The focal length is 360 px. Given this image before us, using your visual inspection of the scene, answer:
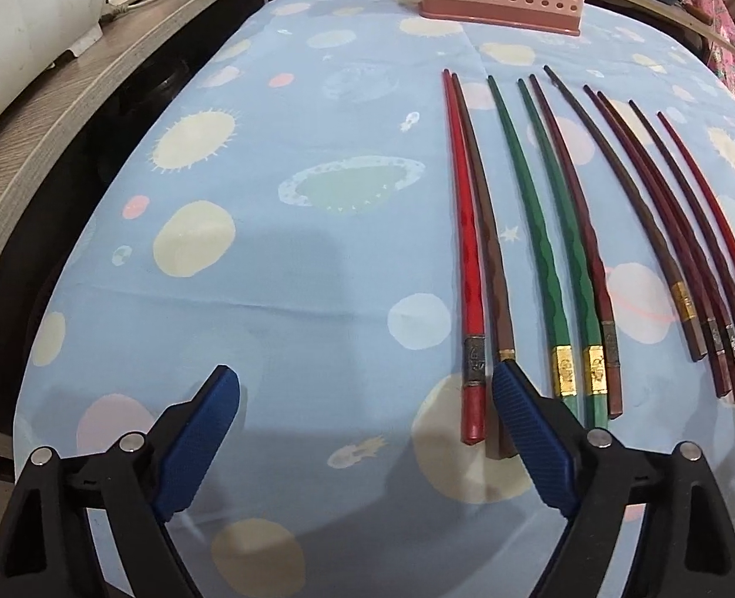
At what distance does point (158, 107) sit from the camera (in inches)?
15.60

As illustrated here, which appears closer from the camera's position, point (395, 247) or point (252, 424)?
point (252, 424)

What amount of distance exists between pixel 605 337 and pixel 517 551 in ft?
0.294

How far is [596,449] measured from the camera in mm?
66

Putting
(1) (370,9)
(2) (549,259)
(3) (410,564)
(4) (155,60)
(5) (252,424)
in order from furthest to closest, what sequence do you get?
1. (4) (155,60)
2. (1) (370,9)
3. (2) (549,259)
4. (5) (252,424)
5. (3) (410,564)

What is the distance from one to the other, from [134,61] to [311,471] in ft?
0.950

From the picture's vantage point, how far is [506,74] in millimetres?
219

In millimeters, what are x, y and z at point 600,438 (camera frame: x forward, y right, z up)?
(69, 55, -35)

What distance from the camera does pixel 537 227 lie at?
0.153 meters

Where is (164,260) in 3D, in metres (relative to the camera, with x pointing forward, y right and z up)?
(0.162, -0.103, 0.018)

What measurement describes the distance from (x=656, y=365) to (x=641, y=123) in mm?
195

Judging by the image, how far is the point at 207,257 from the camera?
0.161 metres

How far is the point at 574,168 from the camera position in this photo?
171 mm

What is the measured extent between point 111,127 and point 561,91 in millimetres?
579

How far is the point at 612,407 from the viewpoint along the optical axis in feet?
0.367

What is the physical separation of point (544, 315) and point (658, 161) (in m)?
0.162

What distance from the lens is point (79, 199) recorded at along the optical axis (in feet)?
1.442

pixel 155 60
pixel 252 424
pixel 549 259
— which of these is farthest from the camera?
pixel 155 60

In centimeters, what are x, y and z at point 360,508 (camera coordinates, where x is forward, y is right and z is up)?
(11.0, -0.2, -7.2)

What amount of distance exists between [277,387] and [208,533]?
6.6 centimetres

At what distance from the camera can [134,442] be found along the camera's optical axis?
0.222 feet

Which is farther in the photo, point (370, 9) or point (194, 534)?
point (370, 9)

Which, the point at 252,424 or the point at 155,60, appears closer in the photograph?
the point at 252,424
